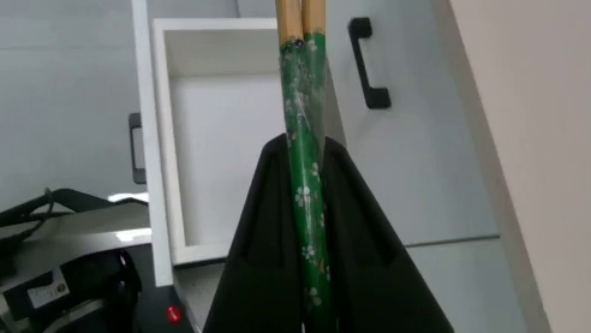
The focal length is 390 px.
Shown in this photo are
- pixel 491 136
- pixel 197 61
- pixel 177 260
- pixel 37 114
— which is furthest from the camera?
pixel 37 114

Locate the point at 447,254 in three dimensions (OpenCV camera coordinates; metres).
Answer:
(0.125, 0.073, 0.332)

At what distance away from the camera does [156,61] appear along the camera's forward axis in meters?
0.505

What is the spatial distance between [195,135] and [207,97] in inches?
2.69

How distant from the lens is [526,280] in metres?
0.248

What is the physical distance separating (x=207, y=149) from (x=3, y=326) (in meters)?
0.409

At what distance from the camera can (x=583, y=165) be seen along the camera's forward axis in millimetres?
277

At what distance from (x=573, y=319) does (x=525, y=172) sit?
0.091m

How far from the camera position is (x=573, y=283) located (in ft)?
0.822

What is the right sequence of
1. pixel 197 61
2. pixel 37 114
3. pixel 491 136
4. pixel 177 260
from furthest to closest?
pixel 37 114 > pixel 197 61 > pixel 177 260 > pixel 491 136

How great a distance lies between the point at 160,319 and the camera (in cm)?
68.5

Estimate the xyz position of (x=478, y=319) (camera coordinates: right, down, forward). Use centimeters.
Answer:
(13.7, 11.5, 30.2)

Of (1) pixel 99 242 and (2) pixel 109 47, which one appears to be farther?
(2) pixel 109 47

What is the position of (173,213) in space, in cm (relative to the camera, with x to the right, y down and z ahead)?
(-14.7, 5.6, 45.8)

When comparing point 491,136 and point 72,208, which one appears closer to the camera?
point 491,136

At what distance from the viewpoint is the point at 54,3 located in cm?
98.4

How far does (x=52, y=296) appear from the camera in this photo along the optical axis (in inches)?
26.10

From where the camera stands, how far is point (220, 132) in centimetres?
64.0

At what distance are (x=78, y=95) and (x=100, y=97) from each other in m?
0.053

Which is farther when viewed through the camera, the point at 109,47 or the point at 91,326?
the point at 109,47

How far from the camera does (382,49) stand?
0.395 m

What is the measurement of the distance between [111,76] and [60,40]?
0.543 feet

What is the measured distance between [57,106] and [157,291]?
555 millimetres
